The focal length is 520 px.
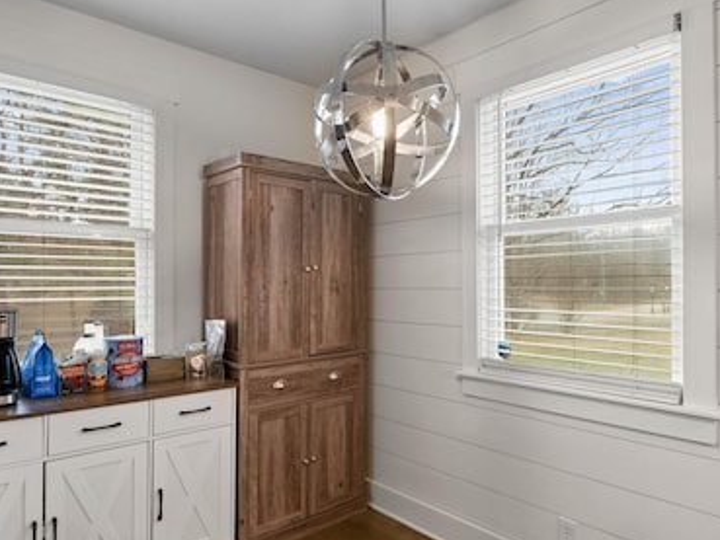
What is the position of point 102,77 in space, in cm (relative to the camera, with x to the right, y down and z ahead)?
(-134, -101, 287)

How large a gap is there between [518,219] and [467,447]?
4.05 feet

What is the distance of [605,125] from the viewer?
219 cm

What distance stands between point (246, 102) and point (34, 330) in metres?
1.77

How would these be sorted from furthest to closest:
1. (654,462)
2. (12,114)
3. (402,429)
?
(402,429) > (12,114) > (654,462)

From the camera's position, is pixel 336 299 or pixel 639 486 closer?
pixel 639 486

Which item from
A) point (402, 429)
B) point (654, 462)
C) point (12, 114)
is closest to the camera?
point (654, 462)

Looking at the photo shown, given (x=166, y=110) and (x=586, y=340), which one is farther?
(x=166, y=110)

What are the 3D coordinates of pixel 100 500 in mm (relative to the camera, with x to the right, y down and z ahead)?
(-1112, 999, 2343)

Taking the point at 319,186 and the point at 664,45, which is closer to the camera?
the point at 664,45

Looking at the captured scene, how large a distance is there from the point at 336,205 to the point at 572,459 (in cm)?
191

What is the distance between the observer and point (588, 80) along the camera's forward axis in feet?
7.44

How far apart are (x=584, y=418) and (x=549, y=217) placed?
0.93m

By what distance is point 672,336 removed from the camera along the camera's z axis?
1.97 m

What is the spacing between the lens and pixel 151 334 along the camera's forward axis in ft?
9.96

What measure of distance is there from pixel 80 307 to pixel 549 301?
2390mm

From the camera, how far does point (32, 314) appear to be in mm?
2708

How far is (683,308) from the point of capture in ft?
6.25

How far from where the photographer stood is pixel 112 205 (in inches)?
116

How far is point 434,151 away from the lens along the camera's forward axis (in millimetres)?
1573

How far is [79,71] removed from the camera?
110 inches

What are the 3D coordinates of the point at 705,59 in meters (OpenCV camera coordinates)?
(1.28, -0.78, 1.84)

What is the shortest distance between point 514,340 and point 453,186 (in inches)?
35.4
